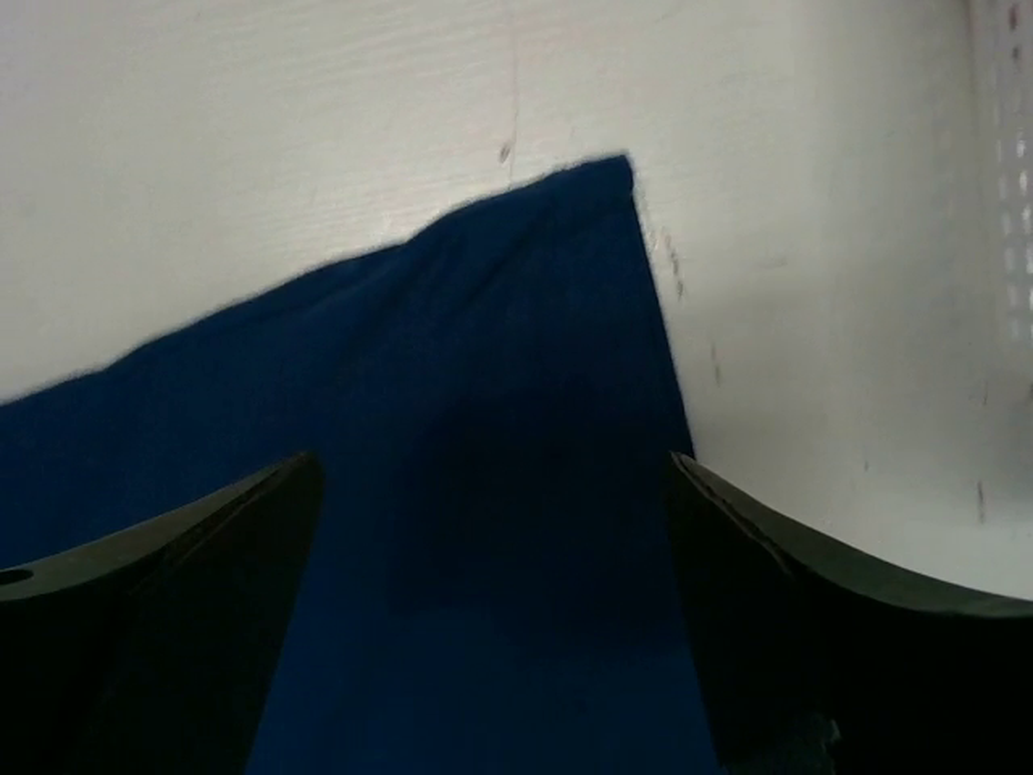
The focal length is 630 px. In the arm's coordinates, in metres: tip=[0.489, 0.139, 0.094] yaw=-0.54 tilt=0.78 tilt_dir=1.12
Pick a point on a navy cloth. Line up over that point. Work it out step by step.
Navy cloth: at (472, 372)
Where the gripper would land: (517, 421)
Error right in the picture ≈ -0.015 m
Error up in the picture ≈ 0.017 m
Picture right, in the arm's axes = (cos(yaw), sin(yaw)) = (cos(-0.54), sin(-0.54)) = (0.858, -0.514)
Picture up, in the arm's axes = (-sin(yaw), cos(yaw)) = (0.514, 0.858)
Move = error right × picture right + error up × picture up = -0.015 × (0.858, -0.514) + 0.017 × (0.514, 0.858) = (-0.004, 0.022) m
New position = tip + move = (0.489, 0.139) + (-0.004, 0.022) = (0.485, 0.161) m
Length of the move = √((-0.004)² + 0.022²) = 0.022 m
Lined up before moving (within 0.02 m)? 0.022 ≥ 0.02, so no
